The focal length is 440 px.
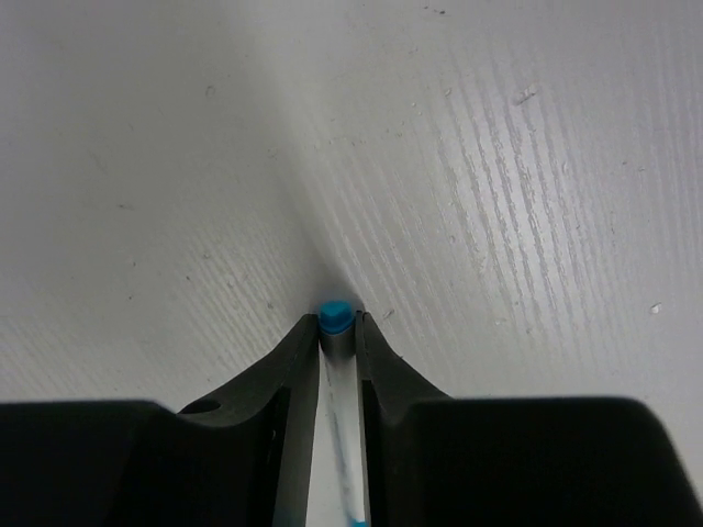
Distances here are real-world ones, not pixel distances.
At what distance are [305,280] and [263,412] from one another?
0.079m

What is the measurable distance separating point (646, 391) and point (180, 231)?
0.586 ft

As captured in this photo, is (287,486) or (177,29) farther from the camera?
(177,29)

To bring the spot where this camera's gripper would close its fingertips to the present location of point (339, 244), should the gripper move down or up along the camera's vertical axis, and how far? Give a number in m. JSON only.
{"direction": "up", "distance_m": 0.026}

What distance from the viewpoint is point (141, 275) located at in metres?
0.143

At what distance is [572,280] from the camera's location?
14.7 cm

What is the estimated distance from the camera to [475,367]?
0.519 feet

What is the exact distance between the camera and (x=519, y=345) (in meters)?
0.155

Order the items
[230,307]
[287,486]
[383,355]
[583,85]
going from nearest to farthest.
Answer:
[287,486] → [383,355] → [583,85] → [230,307]

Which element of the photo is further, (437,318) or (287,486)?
(437,318)

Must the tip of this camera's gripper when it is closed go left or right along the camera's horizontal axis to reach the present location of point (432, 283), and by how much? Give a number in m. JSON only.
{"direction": "right", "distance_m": 0.032}

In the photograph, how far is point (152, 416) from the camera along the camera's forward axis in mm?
34

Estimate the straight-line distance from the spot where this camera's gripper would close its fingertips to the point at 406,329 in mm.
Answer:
24

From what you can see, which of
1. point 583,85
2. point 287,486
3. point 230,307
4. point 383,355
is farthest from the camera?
point 230,307

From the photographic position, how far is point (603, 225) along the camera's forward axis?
14.0 centimetres

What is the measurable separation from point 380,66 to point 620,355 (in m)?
0.132

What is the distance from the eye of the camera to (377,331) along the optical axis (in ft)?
0.403

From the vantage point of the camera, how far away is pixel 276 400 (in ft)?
0.255

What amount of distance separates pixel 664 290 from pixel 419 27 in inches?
4.72

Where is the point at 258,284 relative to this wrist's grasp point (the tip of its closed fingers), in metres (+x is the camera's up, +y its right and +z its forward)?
(0.013, -0.027, -0.004)

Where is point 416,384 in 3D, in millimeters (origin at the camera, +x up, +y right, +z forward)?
(-23, 12, 85)

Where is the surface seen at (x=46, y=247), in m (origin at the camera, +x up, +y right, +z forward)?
(0.006, -0.100, 0.139)

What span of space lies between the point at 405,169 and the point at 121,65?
0.086 meters

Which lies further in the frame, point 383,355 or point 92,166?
point 92,166

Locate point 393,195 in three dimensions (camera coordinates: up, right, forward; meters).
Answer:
(0.022, 0.012, 0.135)

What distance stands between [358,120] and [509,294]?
77 millimetres

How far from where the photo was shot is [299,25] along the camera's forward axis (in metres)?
0.118
